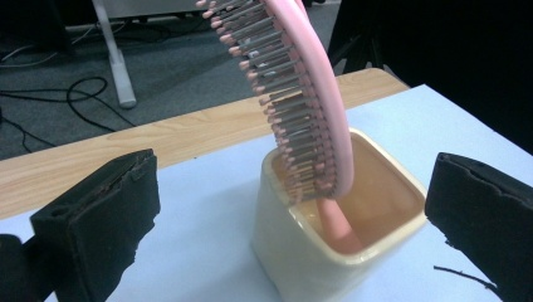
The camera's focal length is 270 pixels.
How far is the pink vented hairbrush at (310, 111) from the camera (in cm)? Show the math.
Real span ≈ 2.9 cm
Endpoints: (273, 130), (340, 98)
Apparent span = √((340 - 273)² + (130 - 98)²) = 74 px
Distance from the camera = focal length × real span / apparent span = 270 × 2.9 / 74 = 10.6 cm
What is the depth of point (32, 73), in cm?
136.3
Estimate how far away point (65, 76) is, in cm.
137.5
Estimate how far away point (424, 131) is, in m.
0.375
